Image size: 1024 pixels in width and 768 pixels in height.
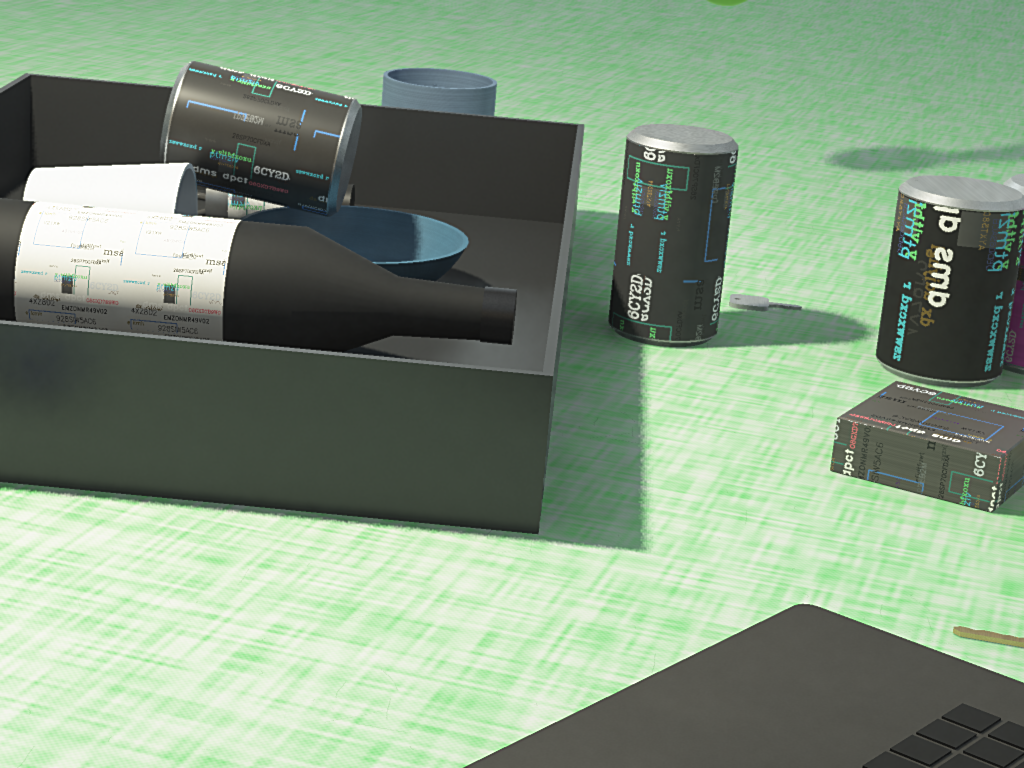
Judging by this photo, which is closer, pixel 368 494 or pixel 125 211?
pixel 368 494

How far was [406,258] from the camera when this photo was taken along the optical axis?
4.410ft

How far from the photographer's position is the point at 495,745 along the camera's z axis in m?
0.762

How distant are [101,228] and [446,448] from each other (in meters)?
0.278

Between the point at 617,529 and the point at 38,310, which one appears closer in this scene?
the point at 617,529

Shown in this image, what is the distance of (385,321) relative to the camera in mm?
1131

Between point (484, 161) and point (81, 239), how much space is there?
0.455m

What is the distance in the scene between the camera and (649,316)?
1253 millimetres

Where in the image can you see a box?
(933, 445)

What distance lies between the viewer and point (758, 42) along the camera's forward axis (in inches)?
97.98

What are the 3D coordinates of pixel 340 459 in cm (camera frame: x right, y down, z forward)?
(-7.7, 3.4, 95.4)

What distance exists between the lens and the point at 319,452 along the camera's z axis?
0.953 m

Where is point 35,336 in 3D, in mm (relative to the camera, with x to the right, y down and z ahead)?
(-211, -21, 944)

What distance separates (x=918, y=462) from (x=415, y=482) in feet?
0.853

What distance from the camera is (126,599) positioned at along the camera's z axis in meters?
0.856

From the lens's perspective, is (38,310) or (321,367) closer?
(321,367)

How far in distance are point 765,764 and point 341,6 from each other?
186.4 centimetres

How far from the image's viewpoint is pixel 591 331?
1278 millimetres
